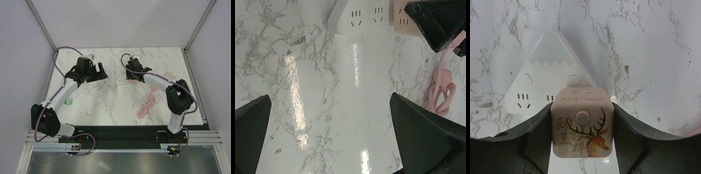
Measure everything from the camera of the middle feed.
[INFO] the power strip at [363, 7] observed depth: 30 cm
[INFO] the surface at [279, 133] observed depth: 31 cm
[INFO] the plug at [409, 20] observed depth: 29 cm
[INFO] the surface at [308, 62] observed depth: 31 cm
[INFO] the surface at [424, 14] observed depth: 27 cm
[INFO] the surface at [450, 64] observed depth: 50 cm
